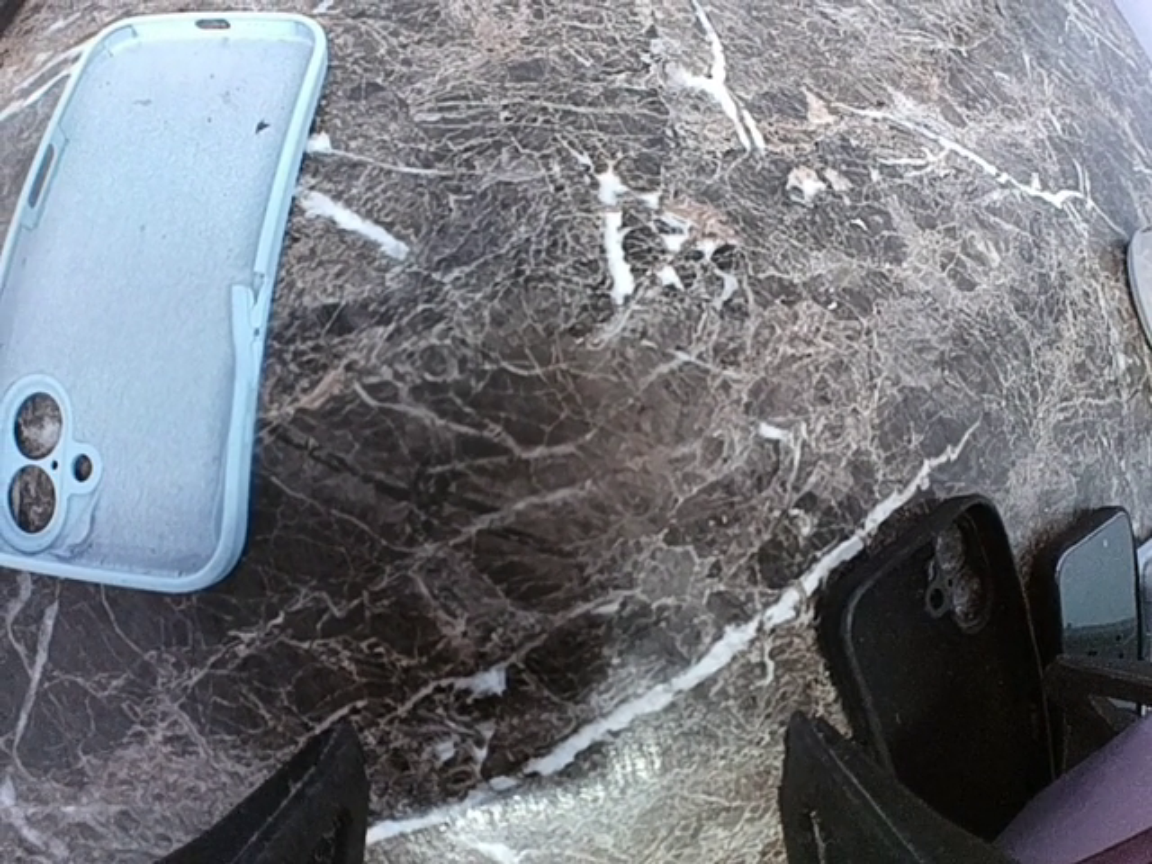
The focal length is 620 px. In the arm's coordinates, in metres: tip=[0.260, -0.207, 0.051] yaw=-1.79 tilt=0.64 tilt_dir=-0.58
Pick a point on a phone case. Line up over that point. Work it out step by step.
Phone case: at (141, 247)
Going straight down, the gripper lands at: (528, 703)
Error right in the picture ≈ -0.098 m
Error up in the picture ≈ 0.104 m
Picture right, in the arm's axes = (cos(yaw), sin(yaw)) = (cos(-1.79), sin(-1.79)) = (-0.217, -0.976)
Picture up, in the arm's axes = (-sin(yaw), cos(yaw)) = (0.976, -0.217)
Move = error right · picture right + error up · picture up = -0.098 · (-0.217, -0.976) + 0.104 · (0.976, -0.217) = (0.123, 0.073) m
Goal = tip + move = (0.260, -0.207) + (0.123, 0.073) = (0.383, -0.134) m
Distance to move = √(0.123² + 0.073²) = 0.143 m
Lined up to begin with (within 0.02 m)? 0.143 ≥ 0.02, so no
